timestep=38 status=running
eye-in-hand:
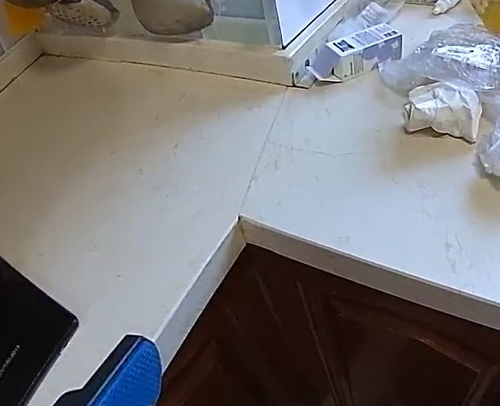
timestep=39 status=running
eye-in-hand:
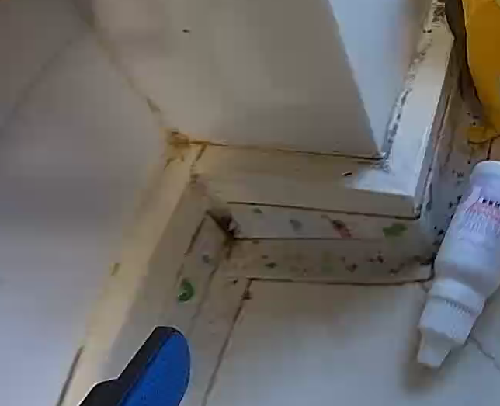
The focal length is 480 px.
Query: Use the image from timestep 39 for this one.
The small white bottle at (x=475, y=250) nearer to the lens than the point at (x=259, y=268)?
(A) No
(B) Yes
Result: B
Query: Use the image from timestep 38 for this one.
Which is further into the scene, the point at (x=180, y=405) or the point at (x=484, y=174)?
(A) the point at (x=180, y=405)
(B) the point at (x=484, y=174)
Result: A
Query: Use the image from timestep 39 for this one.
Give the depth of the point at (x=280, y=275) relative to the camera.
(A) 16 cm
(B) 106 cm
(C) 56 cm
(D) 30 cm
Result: A
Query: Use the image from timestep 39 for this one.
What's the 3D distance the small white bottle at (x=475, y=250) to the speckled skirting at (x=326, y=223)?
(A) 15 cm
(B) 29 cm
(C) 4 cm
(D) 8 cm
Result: C
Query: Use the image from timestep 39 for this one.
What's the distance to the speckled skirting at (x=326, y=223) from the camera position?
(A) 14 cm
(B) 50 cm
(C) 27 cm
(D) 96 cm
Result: A
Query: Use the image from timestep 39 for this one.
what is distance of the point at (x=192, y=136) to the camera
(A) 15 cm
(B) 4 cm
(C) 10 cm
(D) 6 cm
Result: A
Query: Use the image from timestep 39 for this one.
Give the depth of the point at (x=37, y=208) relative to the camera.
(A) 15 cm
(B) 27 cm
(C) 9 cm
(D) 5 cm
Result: A
